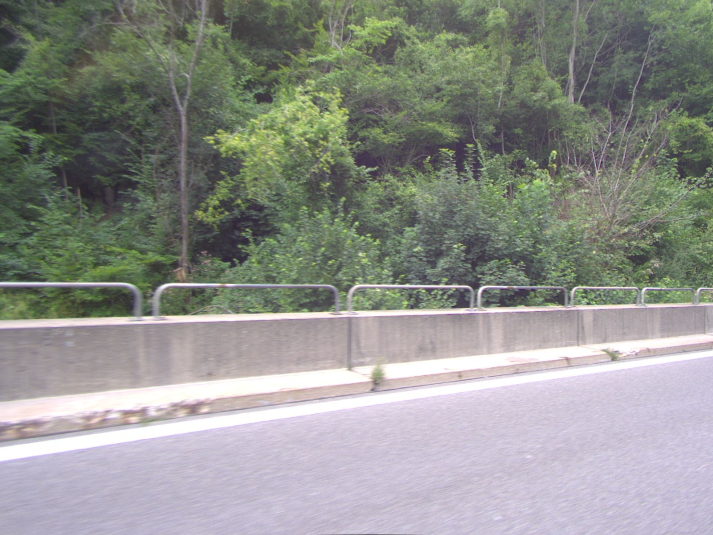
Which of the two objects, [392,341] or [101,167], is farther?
[101,167]

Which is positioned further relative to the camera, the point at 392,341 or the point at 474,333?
the point at 474,333

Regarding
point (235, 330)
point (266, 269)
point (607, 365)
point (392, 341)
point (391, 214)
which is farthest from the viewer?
point (391, 214)

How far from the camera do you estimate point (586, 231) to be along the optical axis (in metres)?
13.1

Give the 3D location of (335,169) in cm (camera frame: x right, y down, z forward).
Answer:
(-65, -297, 1394)

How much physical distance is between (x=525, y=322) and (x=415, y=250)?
5.81 m

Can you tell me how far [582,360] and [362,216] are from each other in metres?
8.71

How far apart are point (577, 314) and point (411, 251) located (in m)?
5.79

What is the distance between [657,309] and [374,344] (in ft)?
24.8

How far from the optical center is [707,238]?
16.7 m

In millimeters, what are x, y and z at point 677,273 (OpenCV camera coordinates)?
(13888, 269, 18458)

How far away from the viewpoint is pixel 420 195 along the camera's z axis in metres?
13.5

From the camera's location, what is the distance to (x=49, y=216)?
643 inches

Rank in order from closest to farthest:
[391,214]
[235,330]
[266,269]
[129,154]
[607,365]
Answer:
[235,330] → [607,365] → [266,269] → [391,214] → [129,154]

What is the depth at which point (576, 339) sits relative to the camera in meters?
8.39

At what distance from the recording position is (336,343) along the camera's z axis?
6.03m

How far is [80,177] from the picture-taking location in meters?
24.8

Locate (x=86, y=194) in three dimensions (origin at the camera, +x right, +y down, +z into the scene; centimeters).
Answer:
(-1395, -363, 2330)

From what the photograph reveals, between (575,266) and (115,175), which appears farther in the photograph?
(115,175)

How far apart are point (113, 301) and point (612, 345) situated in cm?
1375

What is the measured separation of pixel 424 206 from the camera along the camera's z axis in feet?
44.0

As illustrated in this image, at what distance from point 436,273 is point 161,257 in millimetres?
9078

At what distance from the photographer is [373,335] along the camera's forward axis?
6.26 m
